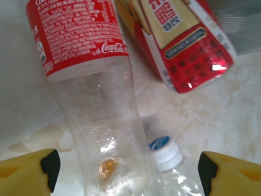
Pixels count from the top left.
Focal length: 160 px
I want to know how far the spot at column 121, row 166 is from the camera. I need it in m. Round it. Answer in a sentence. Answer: From the viewpoint of this photo, the spot at column 121, row 166 is 0.16 m away.
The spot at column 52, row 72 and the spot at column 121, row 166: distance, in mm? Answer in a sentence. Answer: The spot at column 121, row 166 lies at a distance from the spot at column 52, row 72 of about 114 mm.
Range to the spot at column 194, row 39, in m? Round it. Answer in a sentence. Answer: The z-distance from the camera to the spot at column 194, row 39 is 0.13 m.
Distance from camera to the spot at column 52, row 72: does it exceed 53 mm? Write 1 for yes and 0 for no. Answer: 1
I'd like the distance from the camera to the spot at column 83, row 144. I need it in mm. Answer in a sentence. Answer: The spot at column 83, row 144 sits 146 mm from the camera.
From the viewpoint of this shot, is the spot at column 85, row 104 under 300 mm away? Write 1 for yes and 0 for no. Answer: 1
